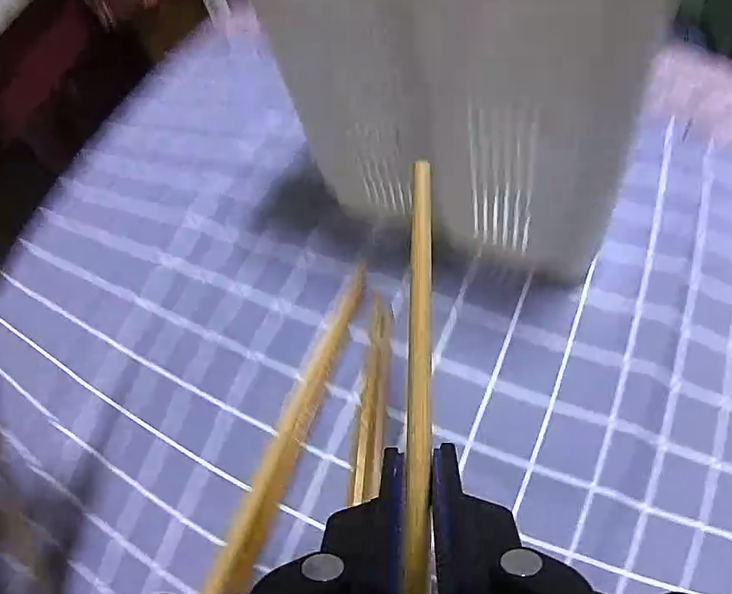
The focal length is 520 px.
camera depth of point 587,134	14.6 centimetres
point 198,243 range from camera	27.8 centimetres
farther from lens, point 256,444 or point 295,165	Point 295,165
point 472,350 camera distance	21.4 centimetres
